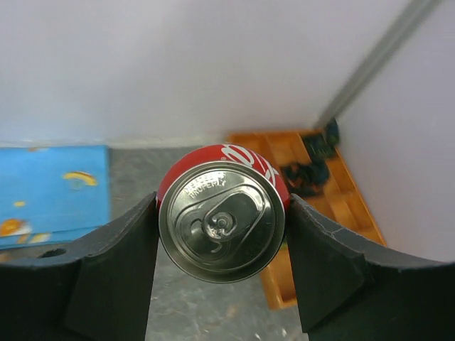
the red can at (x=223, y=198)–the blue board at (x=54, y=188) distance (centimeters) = 46.8
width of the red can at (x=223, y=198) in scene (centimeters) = 5.6
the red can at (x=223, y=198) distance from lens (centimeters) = 11.7
